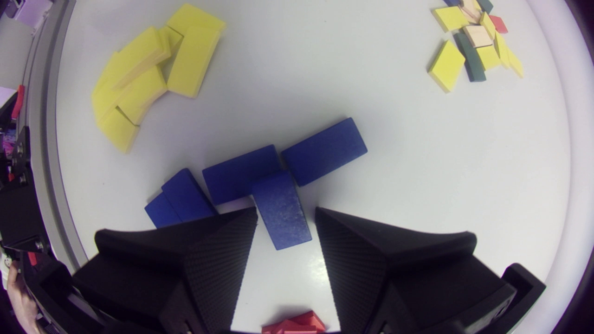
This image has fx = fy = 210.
More than 40 millimetres wide: is that true of the blue domino brick at (332,147)?
=> no
How long is the blue domino brick at (332,147) physically? Tell me briefly.
=> 42 millimetres.
